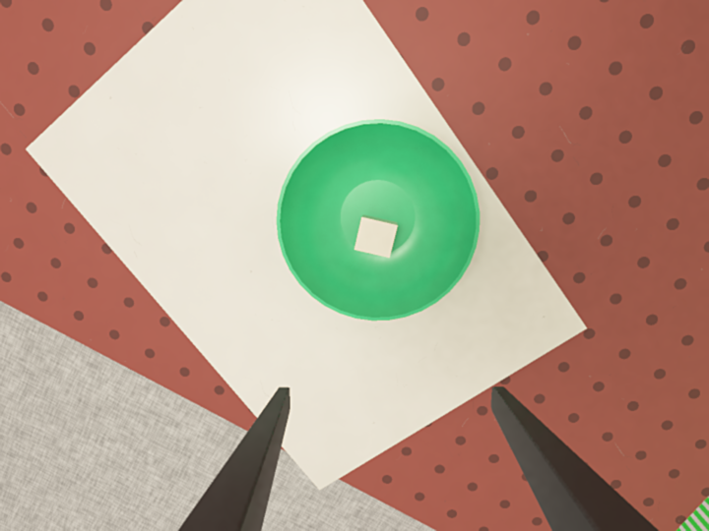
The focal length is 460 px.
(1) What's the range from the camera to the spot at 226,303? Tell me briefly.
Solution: The spot at 226,303 appears at a camera distance of 0.439 meters.
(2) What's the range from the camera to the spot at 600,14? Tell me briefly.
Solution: The spot at 600,14 appears at a camera distance of 0.360 meters.
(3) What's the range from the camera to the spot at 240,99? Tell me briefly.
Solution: The spot at 240,99 appears at a camera distance of 0.393 meters.
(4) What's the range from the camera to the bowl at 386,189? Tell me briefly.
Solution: The bowl at 386,189 appears at a camera distance of 0.398 meters.
